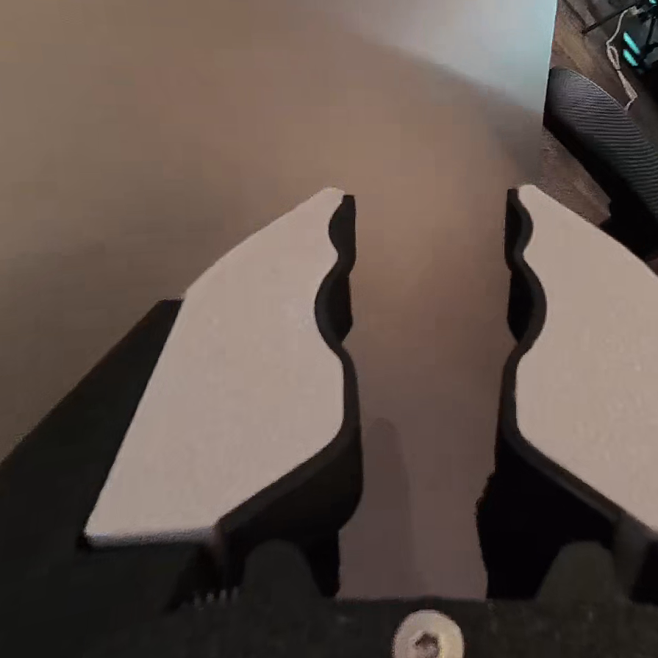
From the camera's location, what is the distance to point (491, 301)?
0.25m

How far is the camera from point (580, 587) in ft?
0.19

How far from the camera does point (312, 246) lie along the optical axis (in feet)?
0.35

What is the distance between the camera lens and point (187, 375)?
3.39 inches

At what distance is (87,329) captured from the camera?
0.16 meters

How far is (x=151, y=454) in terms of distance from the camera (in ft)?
0.25

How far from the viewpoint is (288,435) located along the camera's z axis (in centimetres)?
7.6

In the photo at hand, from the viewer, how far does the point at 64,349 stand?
0.15m

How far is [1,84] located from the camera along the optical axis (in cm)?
16.3
